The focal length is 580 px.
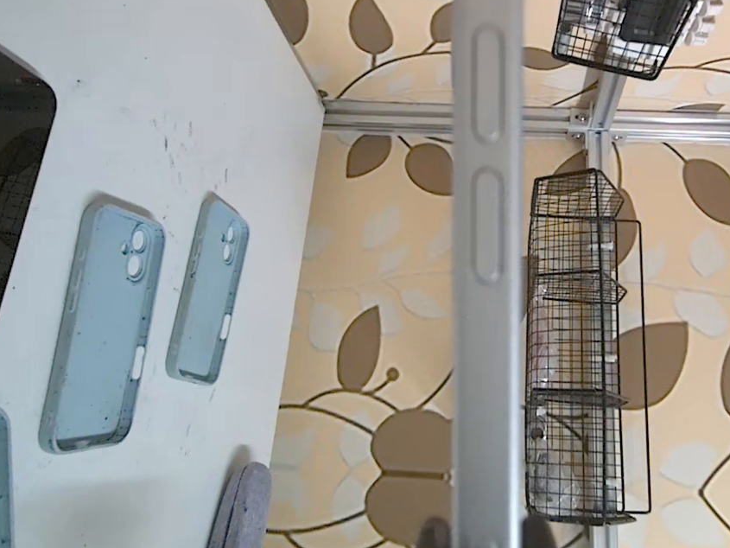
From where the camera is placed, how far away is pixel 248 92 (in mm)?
626

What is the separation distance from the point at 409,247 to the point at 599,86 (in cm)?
34.3

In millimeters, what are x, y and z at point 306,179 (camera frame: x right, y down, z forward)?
(-70, -121, 800)

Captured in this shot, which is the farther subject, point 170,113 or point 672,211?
point 672,211

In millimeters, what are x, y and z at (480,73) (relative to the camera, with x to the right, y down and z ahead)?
(14, -23, 68)

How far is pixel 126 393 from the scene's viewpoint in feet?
1.56

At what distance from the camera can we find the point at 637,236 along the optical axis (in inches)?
29.95

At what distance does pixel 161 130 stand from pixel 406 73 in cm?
40.1

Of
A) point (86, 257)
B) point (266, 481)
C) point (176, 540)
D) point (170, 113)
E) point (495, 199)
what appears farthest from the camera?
point (266, 481)

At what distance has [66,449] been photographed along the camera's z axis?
42.2cm

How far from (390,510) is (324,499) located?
0.09 meters

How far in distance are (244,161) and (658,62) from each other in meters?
0.41

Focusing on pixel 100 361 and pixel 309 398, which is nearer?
pixel 100 361

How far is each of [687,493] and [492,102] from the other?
0.77 m

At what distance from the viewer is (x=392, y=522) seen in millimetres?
763

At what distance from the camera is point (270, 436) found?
0.74 m

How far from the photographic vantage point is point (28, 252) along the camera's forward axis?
384mm

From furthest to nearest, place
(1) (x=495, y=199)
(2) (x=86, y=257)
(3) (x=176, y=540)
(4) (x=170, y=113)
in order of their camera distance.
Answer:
(3) (x=176, y=540)
(4) (x=170, y=113)
(2) (x=86, y=257)
(1) (x=495, y=199)

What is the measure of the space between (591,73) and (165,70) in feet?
1.72

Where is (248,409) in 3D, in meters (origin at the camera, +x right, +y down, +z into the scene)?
(-0.116, 0.133, 0.678)

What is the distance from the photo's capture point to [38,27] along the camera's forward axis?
37.5 centimetres

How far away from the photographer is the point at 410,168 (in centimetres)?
88.1

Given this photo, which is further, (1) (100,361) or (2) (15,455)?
(1) (100,361)
